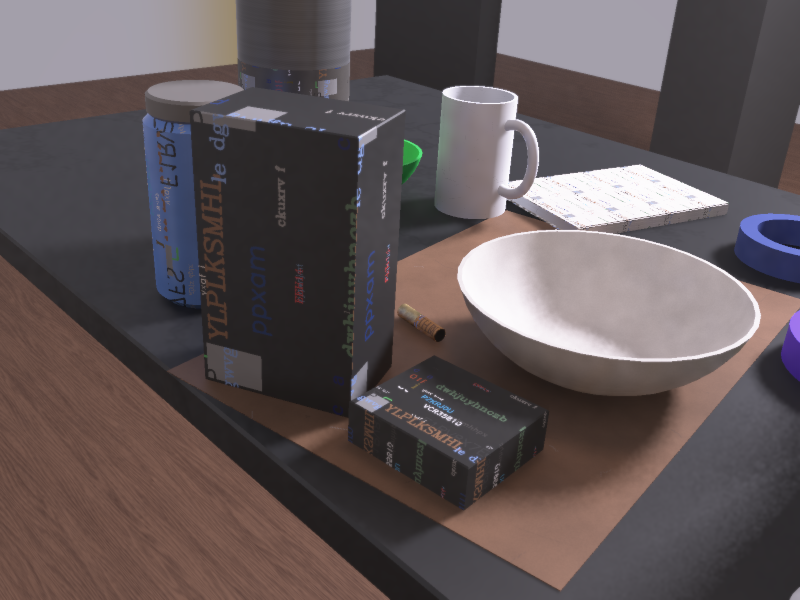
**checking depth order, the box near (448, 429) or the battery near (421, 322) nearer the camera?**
box

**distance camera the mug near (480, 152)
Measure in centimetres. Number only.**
77.9

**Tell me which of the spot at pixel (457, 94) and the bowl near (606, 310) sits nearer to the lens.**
bowl near (606, 310)

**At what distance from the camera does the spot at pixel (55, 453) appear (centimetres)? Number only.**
185.3

